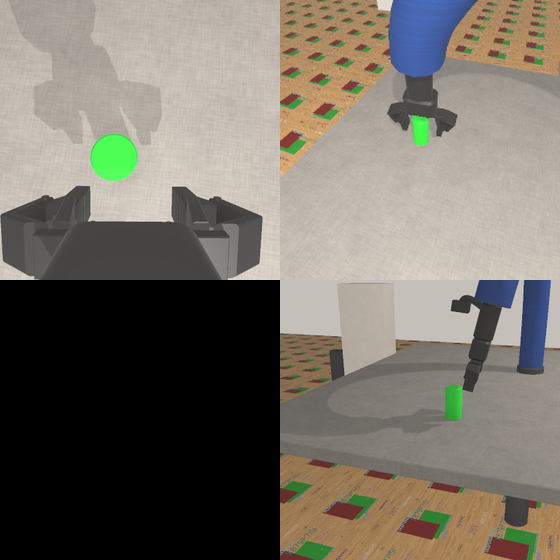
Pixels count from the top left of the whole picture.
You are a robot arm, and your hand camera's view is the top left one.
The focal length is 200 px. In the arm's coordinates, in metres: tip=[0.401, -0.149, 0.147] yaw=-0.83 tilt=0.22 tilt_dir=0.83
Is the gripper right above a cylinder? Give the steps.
Cylinder: at (114, 157)
Spot straight below the gripper: (132, 189)
Offset right in the picture ≈ -0.014 m
Offset up in the picture ≈ 0.034 m
Picture right, in the arm's axes = (cos(yaw), sin(yaw)) = (cos(-0.83), sin(-0.83)) = (0.675, -0.738)
Picture up, in the arm's axes = (-sin(yaw), cos(yaw)) = (0.738, 0.675)
Move = offset right × picture right + offset up × picture up = -0.014 × (0.675, -0.738) + 0.034 × (0.738, 0.675) = (0.016, 0.033) m
Goal = tip + move = (0.401, -0.149) + (0.016, 0.033) = (0.417, -0.116) m
Distance to move = √(0.016² + 0.033²) = 0.037 m
Lined up (within 0.02 m)? 0.037 ≥ 0.02, so no
